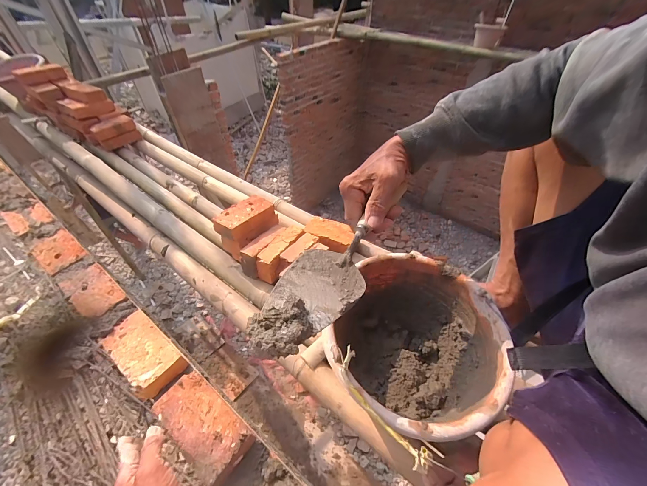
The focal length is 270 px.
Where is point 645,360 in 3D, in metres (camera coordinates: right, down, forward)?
(0.227, 0.083, 0.193)

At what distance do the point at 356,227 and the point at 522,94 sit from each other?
0.247m

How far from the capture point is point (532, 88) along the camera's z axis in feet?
1.028

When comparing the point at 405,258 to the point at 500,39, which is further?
the point at 500,39

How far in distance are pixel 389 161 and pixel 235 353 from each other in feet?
8.355

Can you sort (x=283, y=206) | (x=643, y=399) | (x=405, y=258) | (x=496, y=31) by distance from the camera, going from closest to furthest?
(x=643, y=399), (x=405, y=258), (x=283, y=206), (x=496, y=31)

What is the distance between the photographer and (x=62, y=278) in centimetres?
58.0

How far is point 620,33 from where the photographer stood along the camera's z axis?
25.6cm

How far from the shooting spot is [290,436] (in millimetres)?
2024

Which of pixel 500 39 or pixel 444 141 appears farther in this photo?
pixel 500 39

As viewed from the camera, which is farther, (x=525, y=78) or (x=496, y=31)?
(x=496, y=31)

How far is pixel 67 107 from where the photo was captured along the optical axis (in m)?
1.037

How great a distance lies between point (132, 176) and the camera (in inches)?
39.44

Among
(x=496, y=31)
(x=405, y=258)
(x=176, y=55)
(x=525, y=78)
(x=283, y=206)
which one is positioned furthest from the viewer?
(x=496, y=31)

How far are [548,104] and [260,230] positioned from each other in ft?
2.054

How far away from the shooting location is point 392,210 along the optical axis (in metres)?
0.394

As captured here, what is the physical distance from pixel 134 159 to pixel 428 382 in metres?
1.250

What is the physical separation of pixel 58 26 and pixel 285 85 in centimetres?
149.6

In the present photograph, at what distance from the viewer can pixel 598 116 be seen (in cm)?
25.8

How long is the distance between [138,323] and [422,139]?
589mm

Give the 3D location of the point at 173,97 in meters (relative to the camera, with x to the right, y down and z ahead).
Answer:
(-0.933, -0.906, 1.701)

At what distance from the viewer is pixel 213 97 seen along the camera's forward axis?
1908 mm

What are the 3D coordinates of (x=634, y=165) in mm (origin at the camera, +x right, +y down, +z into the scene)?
(274, -68, 241)
